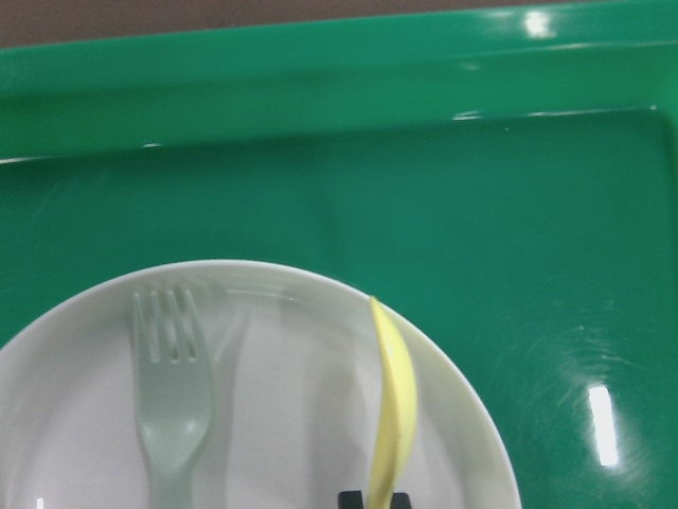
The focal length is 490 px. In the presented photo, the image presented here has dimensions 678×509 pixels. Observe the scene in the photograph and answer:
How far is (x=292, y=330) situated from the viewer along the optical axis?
0.553 ft

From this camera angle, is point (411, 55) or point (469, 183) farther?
point (469, 183)

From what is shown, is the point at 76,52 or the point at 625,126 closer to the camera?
the point at 76,52

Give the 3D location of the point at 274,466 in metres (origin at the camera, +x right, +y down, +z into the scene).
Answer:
(-0.022, 0.071, 0.169)

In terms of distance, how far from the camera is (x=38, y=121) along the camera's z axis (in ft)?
0.508

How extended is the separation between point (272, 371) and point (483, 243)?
3.39 inches

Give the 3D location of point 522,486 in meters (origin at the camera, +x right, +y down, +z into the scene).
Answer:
(0.065, 0.081, 0.174)

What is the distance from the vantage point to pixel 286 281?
160mm

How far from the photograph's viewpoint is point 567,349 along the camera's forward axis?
17.5 centimetres

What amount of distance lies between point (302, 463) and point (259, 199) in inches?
3.62

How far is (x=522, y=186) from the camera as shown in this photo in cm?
17.4

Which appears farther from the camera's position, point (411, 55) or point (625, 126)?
point (625, 126)

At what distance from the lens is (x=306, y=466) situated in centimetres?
16.9

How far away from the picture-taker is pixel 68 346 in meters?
0.161

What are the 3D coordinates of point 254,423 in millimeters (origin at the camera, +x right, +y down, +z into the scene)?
(-29, 57, 169)

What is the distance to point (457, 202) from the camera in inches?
6.84

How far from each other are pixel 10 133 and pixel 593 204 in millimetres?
199

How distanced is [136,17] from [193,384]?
128 mm

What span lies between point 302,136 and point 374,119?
26mm

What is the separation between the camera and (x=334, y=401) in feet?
0.555
